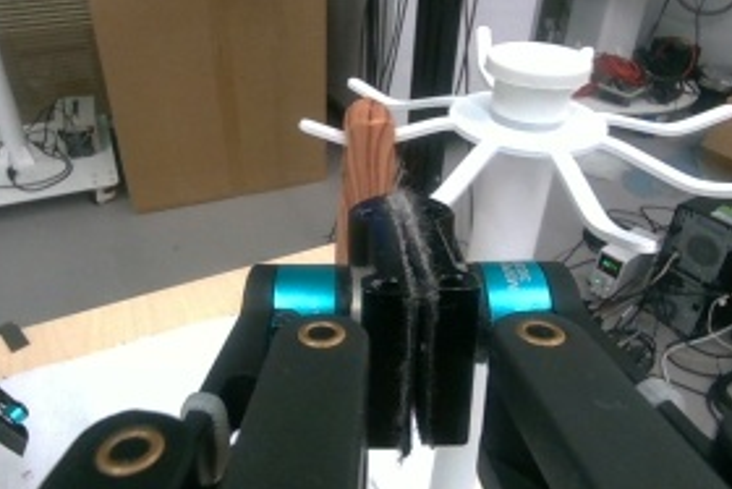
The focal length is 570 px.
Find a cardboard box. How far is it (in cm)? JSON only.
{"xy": [207, 27], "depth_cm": 174.9}
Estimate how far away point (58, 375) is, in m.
0.602
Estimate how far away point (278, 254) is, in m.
1.803
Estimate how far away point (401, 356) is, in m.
0.085
